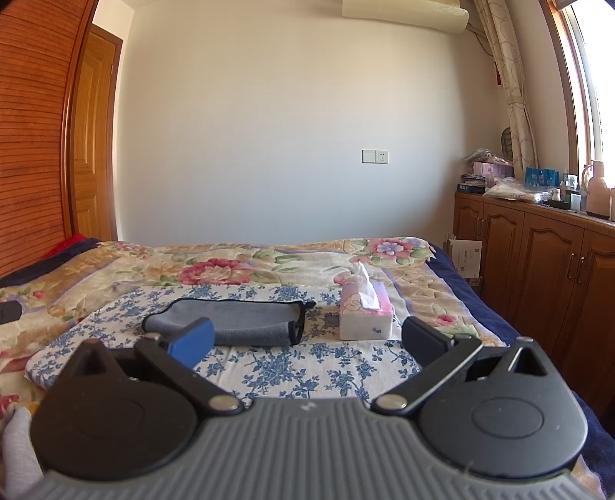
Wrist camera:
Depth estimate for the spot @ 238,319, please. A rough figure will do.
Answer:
Its depth is about 51 centimeters.
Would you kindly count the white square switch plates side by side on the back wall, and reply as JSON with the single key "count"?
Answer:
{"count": 2}
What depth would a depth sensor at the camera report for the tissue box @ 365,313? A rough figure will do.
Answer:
44 centimeters.
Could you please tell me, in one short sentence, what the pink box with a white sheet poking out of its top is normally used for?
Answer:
It is normally used for dispensing tissues.
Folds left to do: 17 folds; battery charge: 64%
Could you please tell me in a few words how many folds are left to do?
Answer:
17 folds left
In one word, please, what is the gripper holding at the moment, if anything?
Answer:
Nothing
